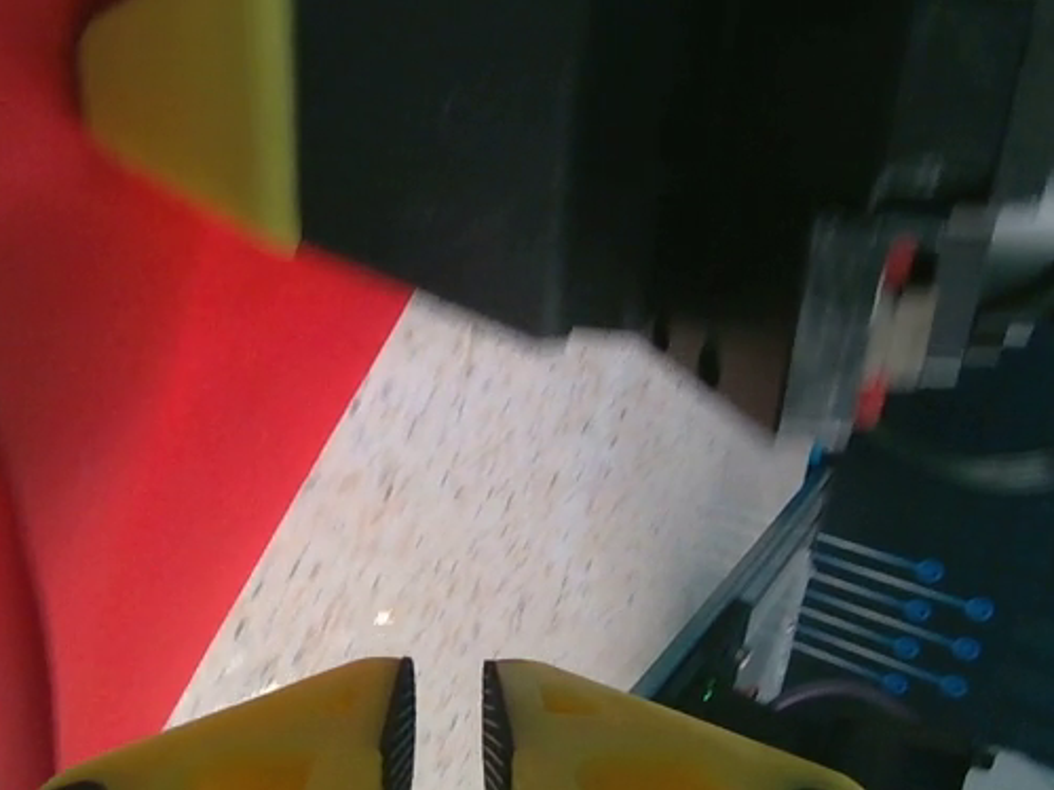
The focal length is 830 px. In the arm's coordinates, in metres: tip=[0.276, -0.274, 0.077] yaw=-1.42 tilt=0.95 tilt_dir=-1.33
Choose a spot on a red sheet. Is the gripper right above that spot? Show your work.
Red sheet: at (138, 377)
Going straight down, the gripper lands at: (107, 514)
Offset right in the image ≈ 0.008 m
Offset up in the image ≈ 0.021 m
Image right, in the arm's axes = (cos(yaw), sin(yaw)) = (cos(-1.42), sin(-1.42)) = (0.150, -0.989)
Image up, in the arm's axes = (-sin(yaw), cos(yaw)) = (0.989, 0.150)
Move = offset right * image right + offset up * image up = 0.008 * (0.150, -0.989) + 0.021 * (0.989, 0.150) = (0.022, -0.005) m
Goal = tip + move = (0.276, -0.274) + (0.022, -0.005) = (0.298, -0.279) m
Length of the move = sqrt(0.022^2 + (-0.005)^2) = 0.023 m
Lined up (within 0.02 m)? 0.023 >= 0.02, so no
